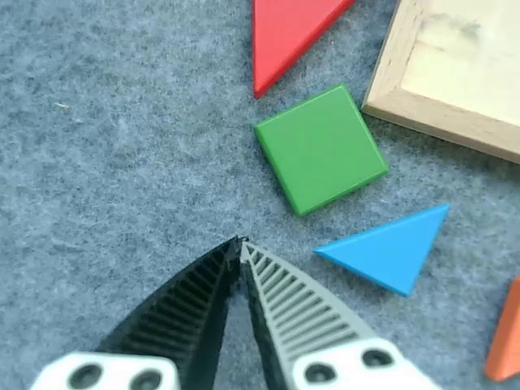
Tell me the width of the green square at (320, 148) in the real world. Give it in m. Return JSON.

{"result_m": 0.035}

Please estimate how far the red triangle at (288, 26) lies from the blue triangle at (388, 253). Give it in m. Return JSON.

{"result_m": 0.085}

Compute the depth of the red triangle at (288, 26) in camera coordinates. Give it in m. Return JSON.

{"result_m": 0.128}

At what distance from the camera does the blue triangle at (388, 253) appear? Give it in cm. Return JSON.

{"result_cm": 12.3}

